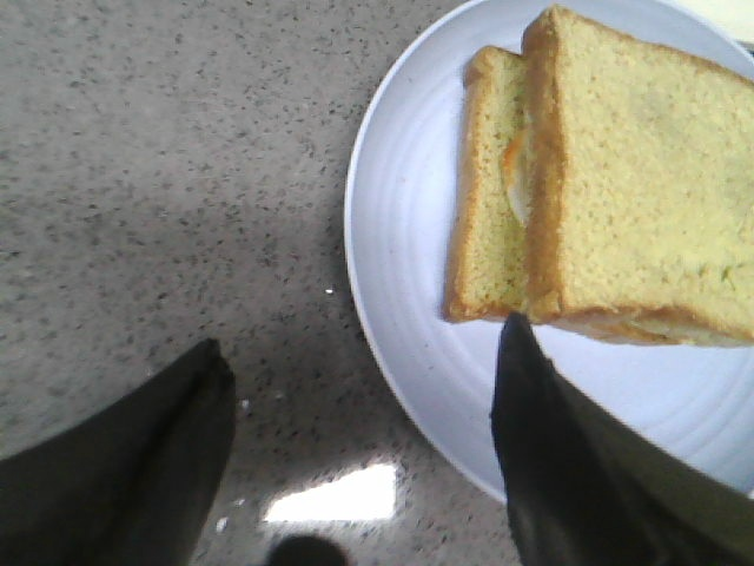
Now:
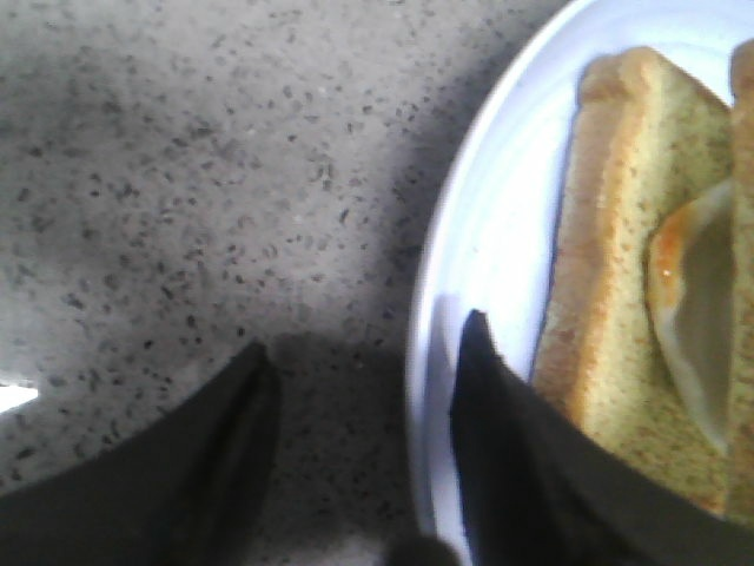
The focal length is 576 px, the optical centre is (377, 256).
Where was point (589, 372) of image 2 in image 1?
[467, 232]
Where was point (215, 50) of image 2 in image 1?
[245, 92]
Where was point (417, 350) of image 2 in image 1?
[345, 213]
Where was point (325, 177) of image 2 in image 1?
[310, 149]
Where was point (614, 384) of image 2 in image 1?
[486, 240]
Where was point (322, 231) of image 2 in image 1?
[310, 178]
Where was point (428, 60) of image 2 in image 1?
[367, 80]
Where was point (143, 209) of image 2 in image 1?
[214, 173]
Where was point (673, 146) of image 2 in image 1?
[515, 99]
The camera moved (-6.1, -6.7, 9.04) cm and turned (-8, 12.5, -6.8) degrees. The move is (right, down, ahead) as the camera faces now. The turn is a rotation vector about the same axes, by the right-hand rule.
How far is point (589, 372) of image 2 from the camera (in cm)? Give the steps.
In image 1: (467, 232)
Lens distortion: small
Without the rotation = (467, 232) rotated by (8, -12.5, 6.8) degrees = (348, 154)
Disparity in x = 348 − 589 = -241 px
Pixels from centre = 348 − 377 = -29 px
Depth = (focal length × move right − pixels from centre × move ahead) ÷ disparity = (576 × (-6.1) − (-29) × 9.04) ÷ (-241) = (-3513.6 − (-262.16)) ÷ (-241) = -3251.44 ÷ (-241) = 13.5 cm
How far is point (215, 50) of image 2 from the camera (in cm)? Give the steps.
In image 1: (245, 92)
Lens distortion: small
Without the rotation = (245, 92) rotated by (8, -12.5, 6.8) degrees = (121, -41)
Disparity in x = 121 − 215 = -94 px
Pixels from centre = 121 − 377 = -256 px
Depth = (focal length × move right − pixels from centre × move ahead) ÷ disparity = (576 × (-6.1) − (-256) × 9.04) ÷ (-94) = (-3513.6 − (-2314.24)) ÷ (-94) = -1199.36 ÷ (-94) = 12.8 cm
